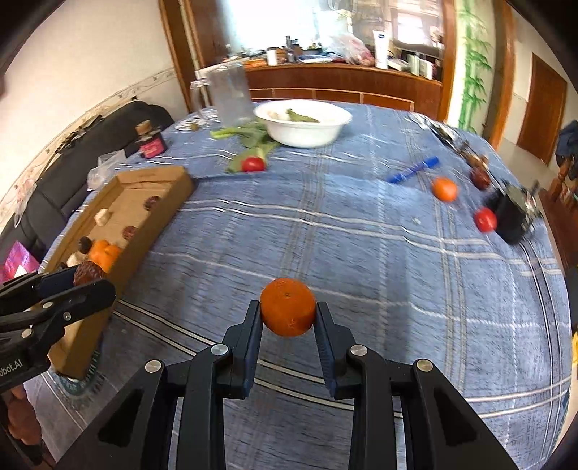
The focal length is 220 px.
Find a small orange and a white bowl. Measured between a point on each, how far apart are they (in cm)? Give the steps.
Small orange: at (288, 307), depth ≈ 10.7 cm
White bowl: at (303, 123), depth ≈ 26.5 cm
Offset across the image ≈ 20.0 cm
Depth offset = 26.5 − 10.7 = 15.8 cm
Total distance = √(offset across the image² + depth offset²) = √(20.0² + 15.8²) = 25.5 cm
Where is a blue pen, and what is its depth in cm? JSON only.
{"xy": [412, 169], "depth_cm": 26.2}
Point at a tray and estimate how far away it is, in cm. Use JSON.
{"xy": [155, 181], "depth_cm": 30.0}
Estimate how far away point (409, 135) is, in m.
0.333
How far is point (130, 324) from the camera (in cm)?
17.3
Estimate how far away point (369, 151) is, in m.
0.304
